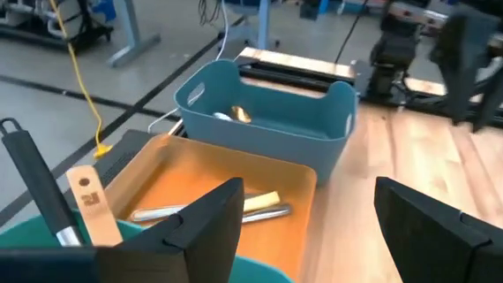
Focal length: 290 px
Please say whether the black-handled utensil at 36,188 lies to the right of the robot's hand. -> no
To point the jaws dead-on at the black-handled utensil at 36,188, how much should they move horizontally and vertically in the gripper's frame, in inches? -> left by 9.2 in and down by 2.7 in
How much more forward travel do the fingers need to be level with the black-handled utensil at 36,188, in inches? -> 5.0 in
